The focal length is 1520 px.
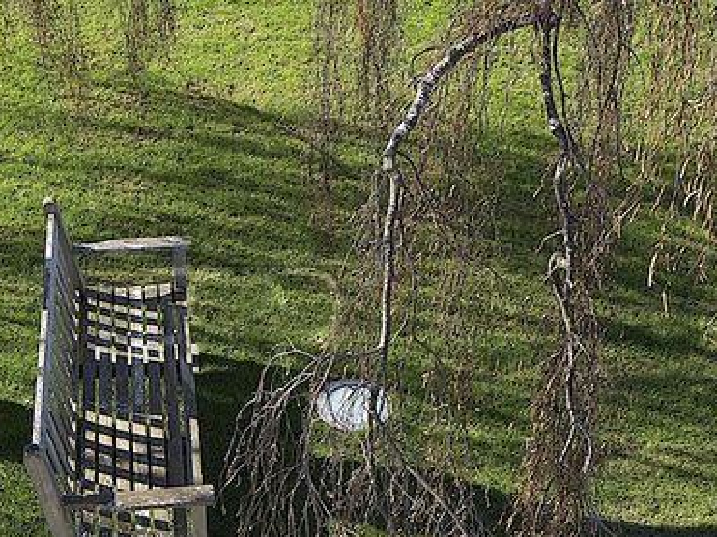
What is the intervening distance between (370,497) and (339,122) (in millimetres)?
3809

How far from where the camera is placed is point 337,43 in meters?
5.76

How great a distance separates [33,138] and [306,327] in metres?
1.80

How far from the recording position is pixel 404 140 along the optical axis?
3.14 m

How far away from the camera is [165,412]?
197 inches

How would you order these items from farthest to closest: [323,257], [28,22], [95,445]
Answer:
[28,22] → [323,257] → [95,445]

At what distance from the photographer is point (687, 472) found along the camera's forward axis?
5.42 meters

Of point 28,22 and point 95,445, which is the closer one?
point 95,445

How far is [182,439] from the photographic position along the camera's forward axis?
4941 millimetres

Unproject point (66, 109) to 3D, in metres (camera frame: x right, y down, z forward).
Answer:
(-1.38, -0.75, 7.08)

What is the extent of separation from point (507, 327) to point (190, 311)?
1241 mm

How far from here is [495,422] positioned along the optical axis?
5575 millimetres

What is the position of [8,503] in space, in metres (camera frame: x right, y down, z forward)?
(-1.20, 0.80, 5.12)

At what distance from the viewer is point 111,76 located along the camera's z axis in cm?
731

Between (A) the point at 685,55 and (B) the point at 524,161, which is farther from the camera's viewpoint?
(B) the point at 524,161

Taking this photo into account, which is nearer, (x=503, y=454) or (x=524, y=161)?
(x=503, y=454)

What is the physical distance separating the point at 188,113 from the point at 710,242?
2442mm

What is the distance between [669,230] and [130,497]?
292 cm

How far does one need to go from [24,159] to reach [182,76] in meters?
0.99

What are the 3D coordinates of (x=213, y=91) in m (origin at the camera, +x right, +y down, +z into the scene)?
(-0.70, -0.85, 7.25)

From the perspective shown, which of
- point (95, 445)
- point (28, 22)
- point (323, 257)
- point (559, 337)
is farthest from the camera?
point (28, 22)

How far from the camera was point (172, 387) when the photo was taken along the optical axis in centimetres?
506

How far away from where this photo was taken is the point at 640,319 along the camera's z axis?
6.05 m
